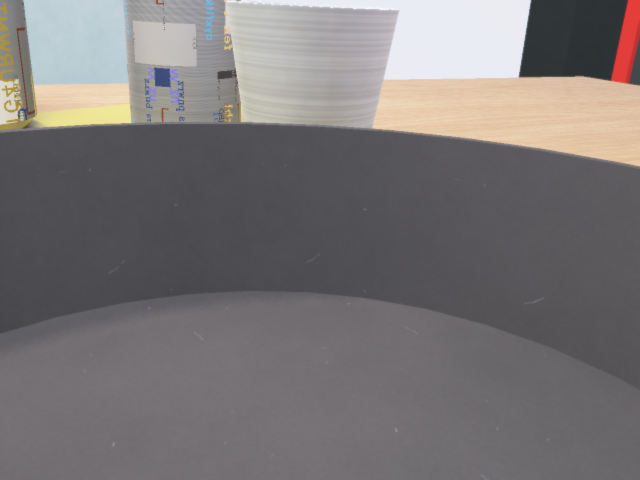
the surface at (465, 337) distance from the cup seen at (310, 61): 13.9 cm
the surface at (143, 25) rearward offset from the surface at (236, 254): 16.3 cm
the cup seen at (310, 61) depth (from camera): 24.5 cm
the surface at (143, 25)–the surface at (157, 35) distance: 1.0 cm
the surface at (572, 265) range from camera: 15.0 cm
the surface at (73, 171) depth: 15.9 cm
